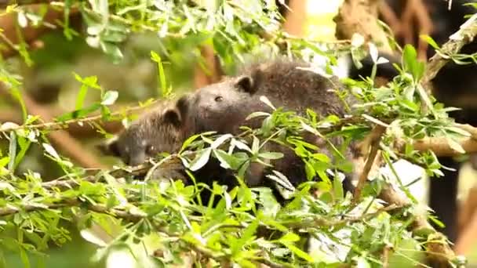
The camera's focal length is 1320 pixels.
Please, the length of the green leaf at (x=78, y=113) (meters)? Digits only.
0.07
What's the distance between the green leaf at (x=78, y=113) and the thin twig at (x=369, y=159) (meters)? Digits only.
0.45
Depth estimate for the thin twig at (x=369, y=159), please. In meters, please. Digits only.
2.02
